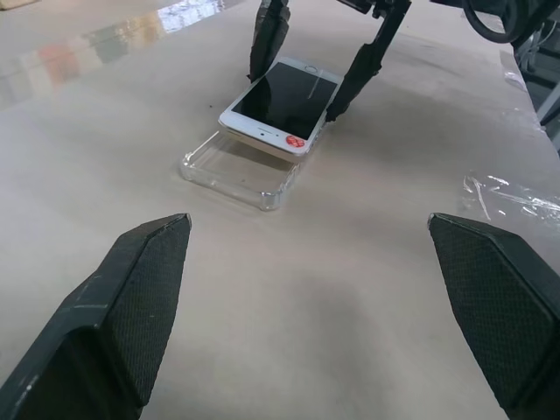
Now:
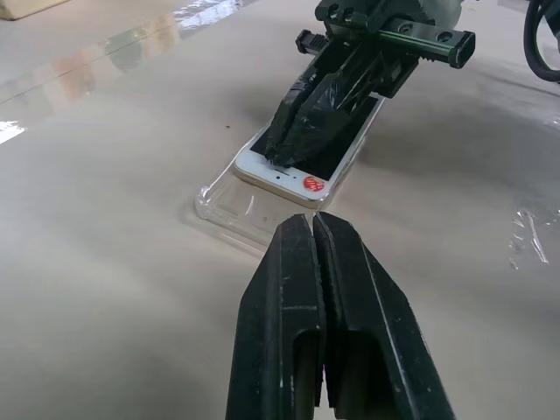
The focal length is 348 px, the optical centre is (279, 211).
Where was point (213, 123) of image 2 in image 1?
[197, 104]
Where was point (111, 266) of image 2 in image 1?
[103, 214]
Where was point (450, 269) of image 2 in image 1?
[406, 220]
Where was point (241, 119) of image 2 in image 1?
[223, 101]
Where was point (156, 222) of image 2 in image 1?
[144, 181]
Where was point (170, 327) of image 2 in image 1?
hidden
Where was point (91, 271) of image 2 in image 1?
[85, 218]
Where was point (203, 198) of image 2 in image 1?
[188, 161]
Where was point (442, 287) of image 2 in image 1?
[399, 234]
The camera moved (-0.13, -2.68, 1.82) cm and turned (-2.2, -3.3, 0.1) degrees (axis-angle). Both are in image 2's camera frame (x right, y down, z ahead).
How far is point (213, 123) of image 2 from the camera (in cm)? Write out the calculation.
Match in image 1: (197, 104)
Lens distortion: small
Without the rotation = (197, 104) rotated by (2.2, 3.3, -0.1) degrees = (217, 91)
Parallax in y = 91 - 123 = -32 px
Pixels from centre = 91 - 211 = -120 px
Depth = (focal length * move down - pixels from centre * move ahead) / parallax = (348 * (-2.68) - (-120) * 1.82) / (-32) = (-932.64 - (-218.4)) / (-32) = -714.24 / (-32) = 22.3 cm
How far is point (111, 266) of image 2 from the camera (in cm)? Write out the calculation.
Match in image 1: (103, 214)
Lens distortion: small
Without the rotation = (103, 214) rotated by (2.2, 3.3, -0.1) degrees = (127, 201)
Parallax in y = 201 - 266 = -65 px
Pixels from centre = 201 - 211 = -10 px
Depth = (focal length * move down - pixels from centre * move ahead) / parallax = (348 * (-2.68) - (-10) * 1.82) / (-65) = (-932.64 - (-18.2)) / (-65) = -914.44 / (-65) = 14.1 cm
